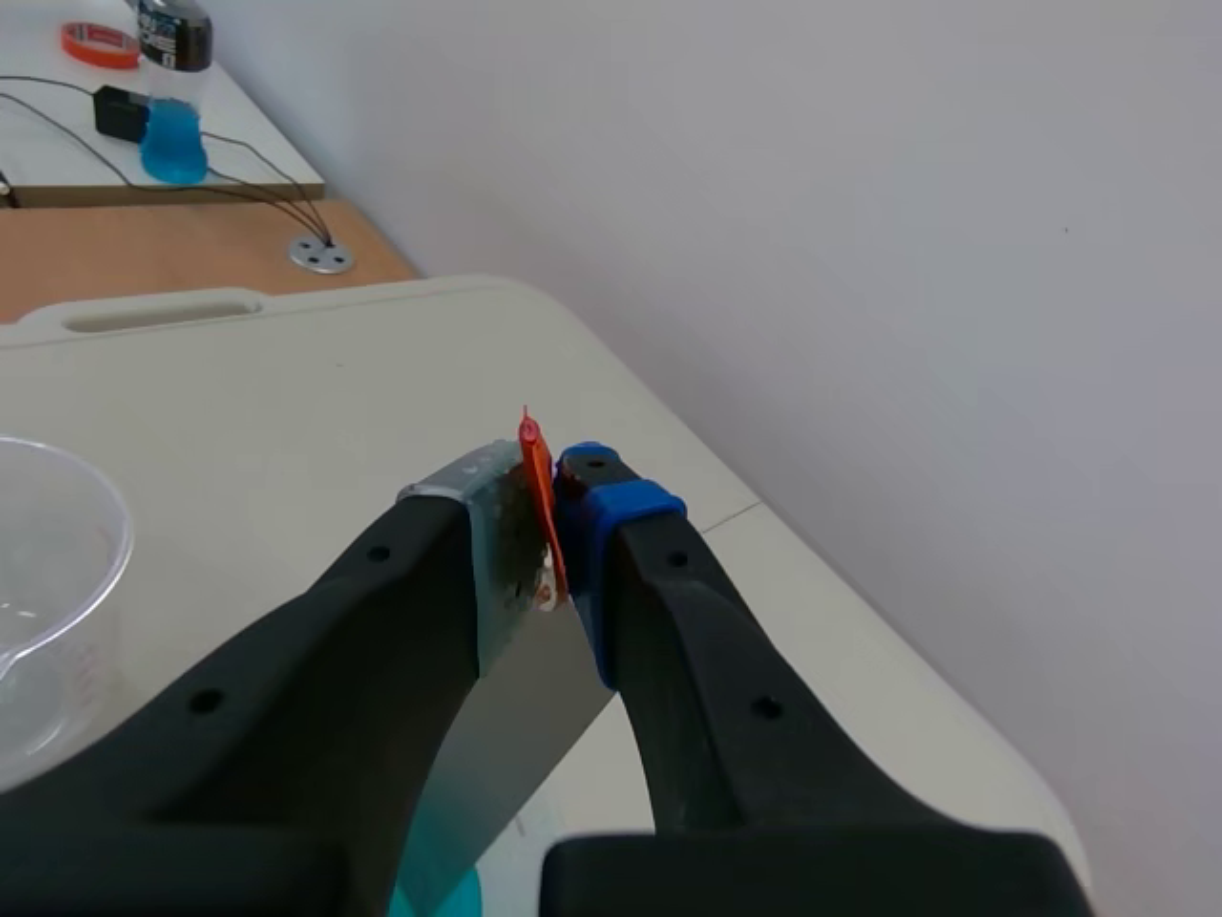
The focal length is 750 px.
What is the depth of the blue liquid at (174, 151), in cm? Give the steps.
True size ~ 9.0 cm
Edges: (174, 100), (174, 182)
Size in the image = 182 - 100 = 82 px
Distance from the camera = focal length * true size / size in the image = 750 * 9.0 / 82 = 82.3 cm
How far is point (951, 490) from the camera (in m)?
0.548
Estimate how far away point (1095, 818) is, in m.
0.537
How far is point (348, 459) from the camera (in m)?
0.397
